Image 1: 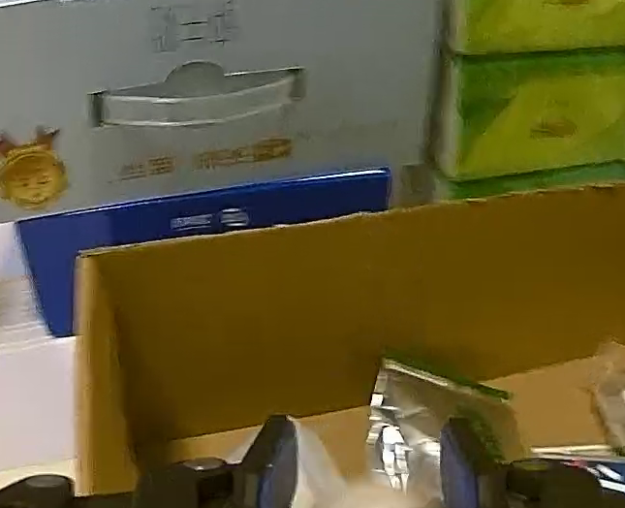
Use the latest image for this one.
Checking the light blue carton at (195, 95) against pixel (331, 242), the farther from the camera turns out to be the light blue carton at (195, 95).
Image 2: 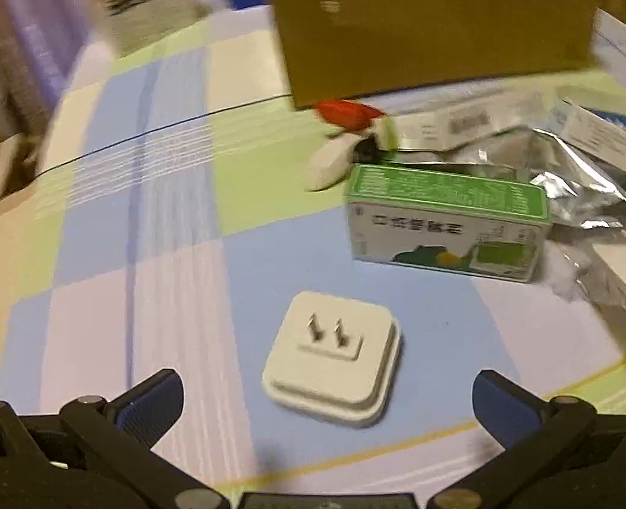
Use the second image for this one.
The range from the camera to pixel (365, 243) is 0.27 m.
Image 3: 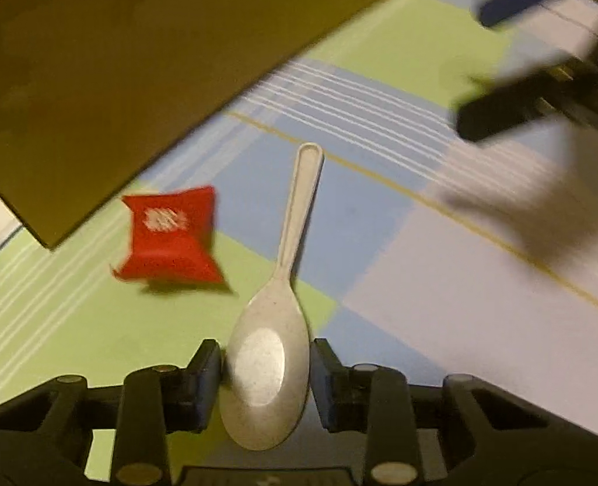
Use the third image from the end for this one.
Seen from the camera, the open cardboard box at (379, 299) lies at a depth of 0.35 m.
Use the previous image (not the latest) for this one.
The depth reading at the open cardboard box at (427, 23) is 0.35 m.
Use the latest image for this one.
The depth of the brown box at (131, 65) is 0.18 m.
